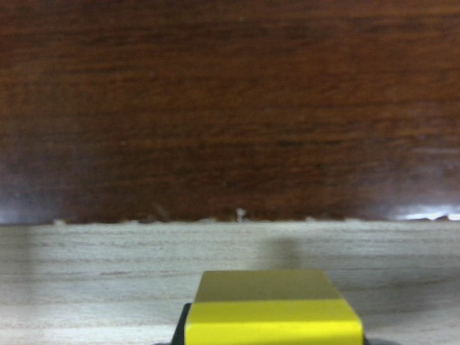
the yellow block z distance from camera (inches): 4
